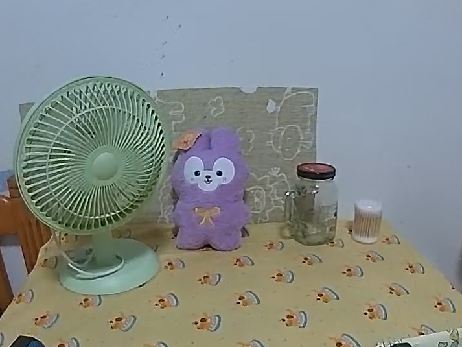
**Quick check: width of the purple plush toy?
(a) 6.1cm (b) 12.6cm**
b

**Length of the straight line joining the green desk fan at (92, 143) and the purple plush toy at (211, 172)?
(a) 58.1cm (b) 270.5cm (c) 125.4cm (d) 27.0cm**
d

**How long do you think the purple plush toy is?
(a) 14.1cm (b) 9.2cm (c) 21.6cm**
c

